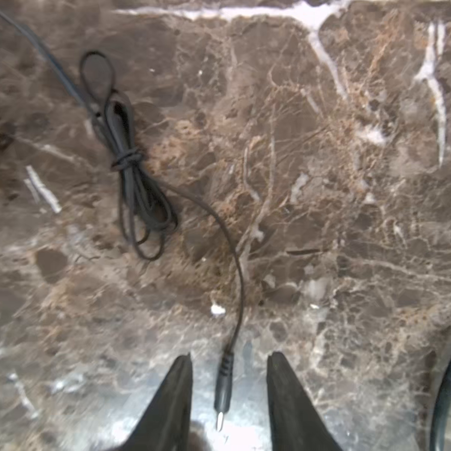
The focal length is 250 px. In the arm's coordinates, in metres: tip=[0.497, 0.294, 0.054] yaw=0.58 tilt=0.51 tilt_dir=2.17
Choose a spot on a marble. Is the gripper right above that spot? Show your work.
Marble: pixel (302, 108)
Where the gripper would land: (228, 331)
Error right in the picture ≈ 0.038 m
Error up in the picture ≈ 0.108 m
Picture right, in the arm's axes = (cos(yaw), sin(yaw)) = (cos(0.58), sin(0.58)) = (0.836, 0.548)
Picture up, in the arm's axes = (-sin(yaw), cos(yaw)) = (-0.548, 0.836)
Move = error right · picture right + error up · picture up = 0.038 · (0.836, 0.548) + 0.108 · (-0.548, 0.836) = (-0.027, 0.111) m
Goal = tip + move = (0.497, 0.294) + (-0.027, 0.111) = (0.470, 0.405) m
Length of the move = √((-0.027)² + 0.111²) = 0.114 m
Lined up (within 0.02 m)? 0.114 ≥ 0.02, so no
